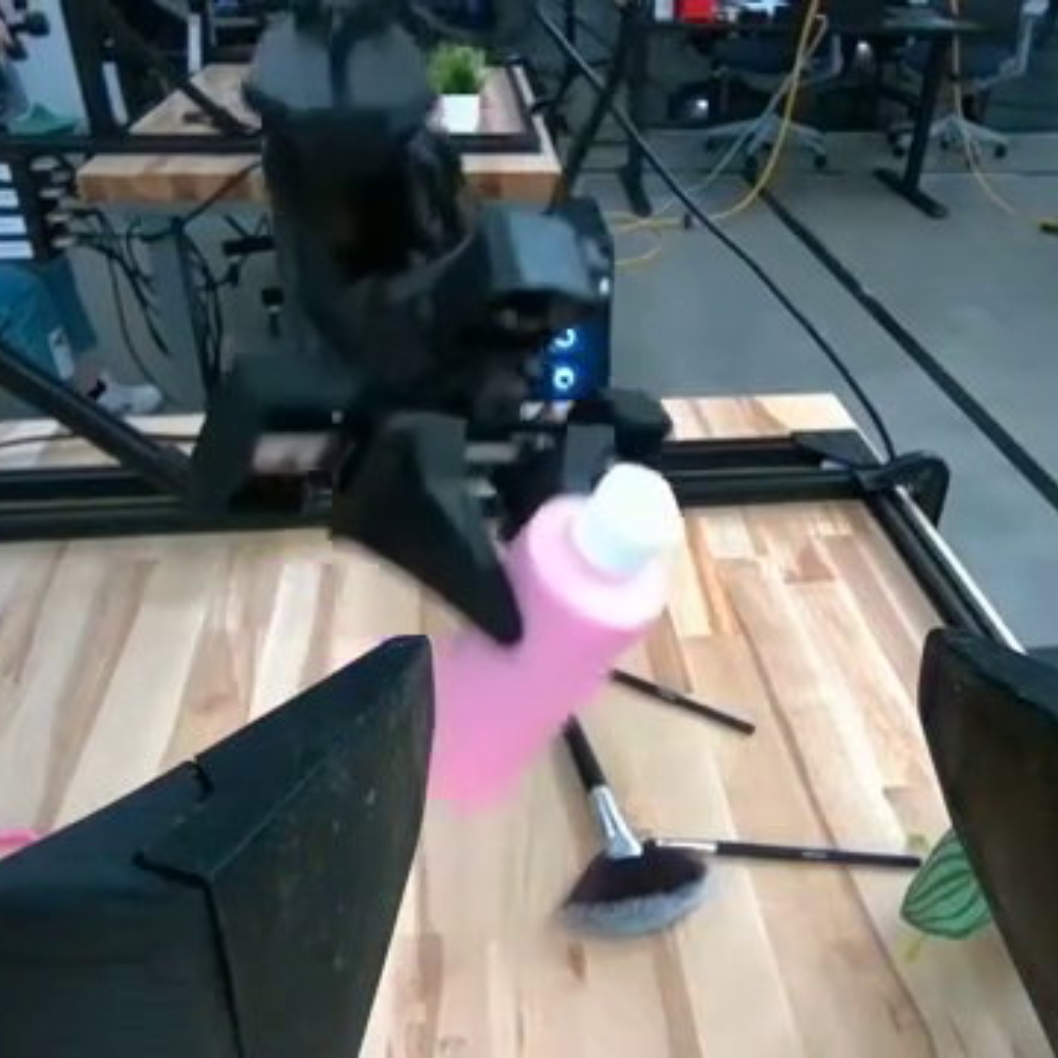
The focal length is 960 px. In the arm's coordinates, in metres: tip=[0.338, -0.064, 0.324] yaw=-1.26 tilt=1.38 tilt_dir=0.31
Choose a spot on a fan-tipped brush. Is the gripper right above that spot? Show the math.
Fan-tipped brush: at (630, 877)
Where the gripper would land: below the picture
Error right in the picture ~ -0.002 m
Error up in the picture ~ 0.220 m
Picture right, in the arm's axes = (cos(yaw), sin(yaw)) = (cos(-1.26), sin(-1.26)) = (0.306, -0.952)
Picture up, in the arm's axes = (-sin(yaw), cos(yaw)) = (0.952, 0.306)
Move = error right * picture right + error up * picture up = -0.002 * (0.306, -0.952) + 0.220 * (0.952, 0.306) = (0.209, 0.069) m
Goal = tip + move = (0.338, -0.064) + (0.209, 0.069) = (0.547, 0.005) m
Length of the move = sqrt(0.209**2 + 0.069**2) = 0.220 m
Lined up (within 0.02 m)? 0.220 >= 0.02, so no
